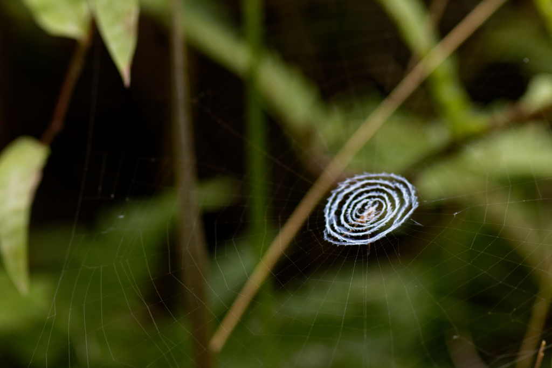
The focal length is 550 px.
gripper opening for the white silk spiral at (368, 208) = 2 centimetres
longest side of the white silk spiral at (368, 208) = 3 centimetres
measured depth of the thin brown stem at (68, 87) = 16 centimetres
